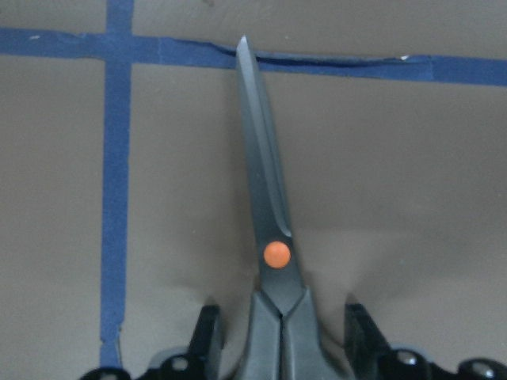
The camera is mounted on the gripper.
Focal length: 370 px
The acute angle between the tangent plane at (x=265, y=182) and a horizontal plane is 6°.
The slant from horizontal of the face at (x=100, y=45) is 0°.
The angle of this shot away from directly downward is 6°.
